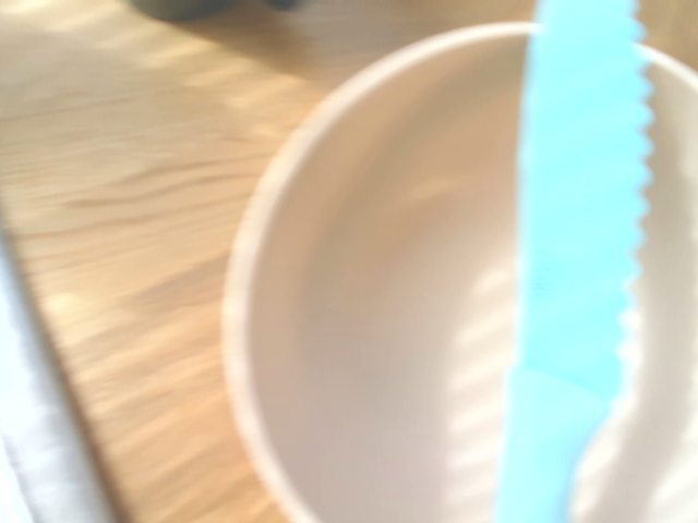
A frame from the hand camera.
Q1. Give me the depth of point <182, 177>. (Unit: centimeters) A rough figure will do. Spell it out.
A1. twenty-seven centimetres

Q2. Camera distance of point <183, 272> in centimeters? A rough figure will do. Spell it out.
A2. twenty-seven centimetres

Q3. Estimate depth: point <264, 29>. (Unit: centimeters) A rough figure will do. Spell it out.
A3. twenty-nine centimetres

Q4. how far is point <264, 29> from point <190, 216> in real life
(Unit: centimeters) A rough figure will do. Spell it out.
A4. nine centimetres

